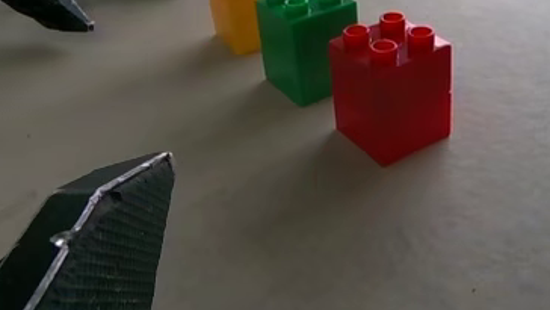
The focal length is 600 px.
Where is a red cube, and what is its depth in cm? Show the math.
Location: (390, 65)
Edge pixels: (333, 89), (451, 89)
Apparent span = 451 − 333 = 118 px
True span ≈ 4.0 cm
Depth = focal length × true span / apparent span = 600 × 4.0 / 118 = 20.3 cm
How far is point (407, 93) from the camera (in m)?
0.191
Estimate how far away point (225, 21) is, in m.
0.280
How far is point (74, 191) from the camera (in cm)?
7.9
